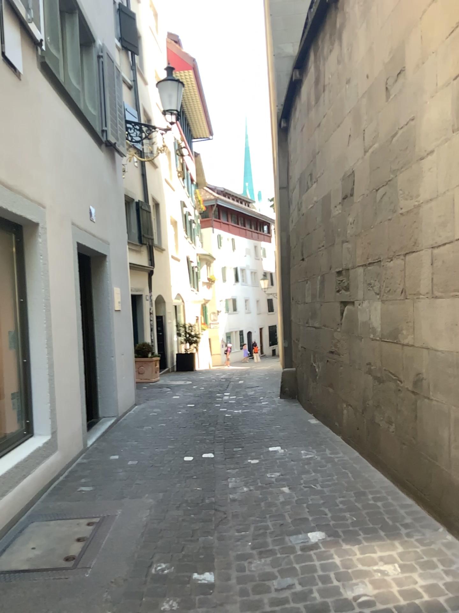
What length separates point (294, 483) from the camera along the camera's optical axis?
3.81m

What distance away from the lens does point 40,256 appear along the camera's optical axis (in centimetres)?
409

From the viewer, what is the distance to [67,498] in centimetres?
367

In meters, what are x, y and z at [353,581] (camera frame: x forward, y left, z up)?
(2.38, -0.58, -1.30)

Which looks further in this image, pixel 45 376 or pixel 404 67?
pixel 45 376

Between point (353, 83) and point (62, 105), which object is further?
point (62, 105)

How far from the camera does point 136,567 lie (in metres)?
2.67

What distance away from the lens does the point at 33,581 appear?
256 cm

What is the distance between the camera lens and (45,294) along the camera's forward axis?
4117mm

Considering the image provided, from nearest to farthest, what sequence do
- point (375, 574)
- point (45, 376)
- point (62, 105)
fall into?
point (375, 574), point (45, 376), point (62, 105)

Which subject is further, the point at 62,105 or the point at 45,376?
the point at 62,105

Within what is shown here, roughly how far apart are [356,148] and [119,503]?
3388mm

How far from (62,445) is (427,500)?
2.84 m

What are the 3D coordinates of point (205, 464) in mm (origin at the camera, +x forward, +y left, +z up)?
(4434, 216, -1390)

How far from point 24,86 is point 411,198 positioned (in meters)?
2.97

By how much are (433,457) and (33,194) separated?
130 inches

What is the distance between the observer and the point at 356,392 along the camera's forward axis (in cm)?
445

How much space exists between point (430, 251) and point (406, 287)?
418 mm

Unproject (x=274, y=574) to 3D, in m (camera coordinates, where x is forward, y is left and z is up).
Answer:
(2.52, -0.22, -1.33)

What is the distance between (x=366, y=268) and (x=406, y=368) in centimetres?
111

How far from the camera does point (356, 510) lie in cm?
320

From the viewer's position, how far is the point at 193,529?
3.12 metres

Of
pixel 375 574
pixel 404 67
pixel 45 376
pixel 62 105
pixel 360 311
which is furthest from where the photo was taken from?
pixel 62 105
